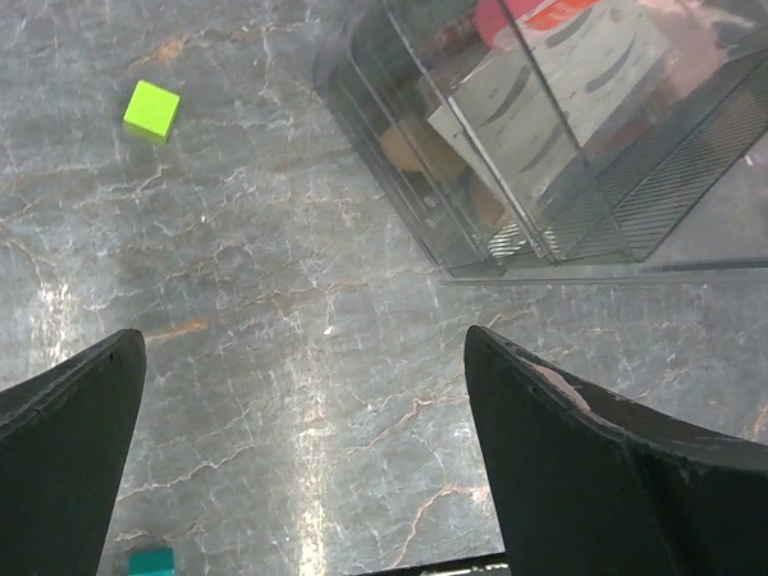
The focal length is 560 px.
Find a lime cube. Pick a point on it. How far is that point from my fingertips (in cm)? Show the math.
Where the fingertips would meet: pixel (302, 339), depth: about 14.9 cm
Lime cube: pixel (151, 109), depth: about 30.8 cm
Ahead = object depth - fingertip depth = 30.8 - 14.9 = 15.9 cm
Right of the fingertips: about -8.6 cm
Down from the fingertips: about -10.8 cm
Straight-line distance = sqrt(ahead^2 + right^2 + down^2) = sqrt(15.9^2 + (-8.6)^2 + (-10.8)^2) = 21.1 cm
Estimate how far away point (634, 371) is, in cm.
43.4
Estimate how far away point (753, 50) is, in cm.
35.7
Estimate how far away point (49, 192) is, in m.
0.314
